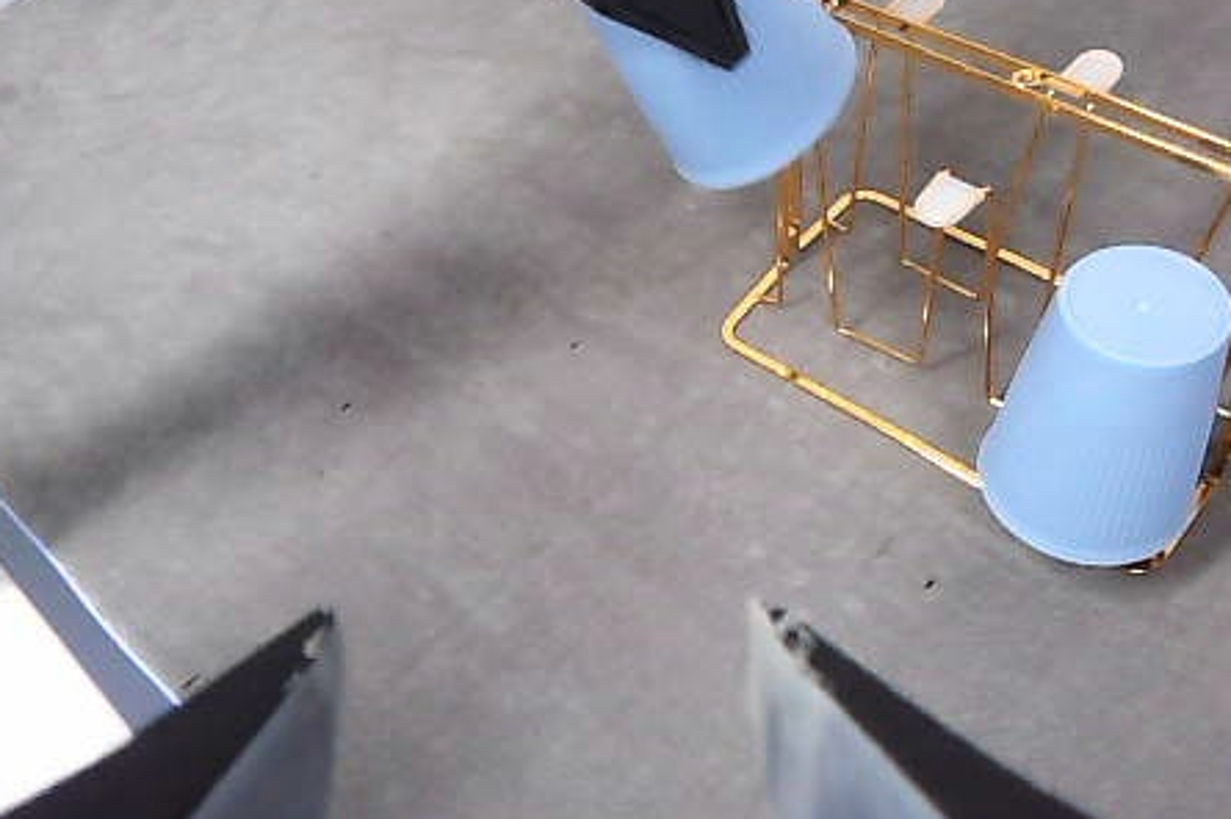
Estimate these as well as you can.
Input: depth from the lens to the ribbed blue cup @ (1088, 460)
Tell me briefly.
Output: Approximately 452 mm.
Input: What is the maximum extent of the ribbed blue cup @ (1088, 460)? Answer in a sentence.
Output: I'd put the ribbed blue cup @ (1088, 460) at 128 mm.
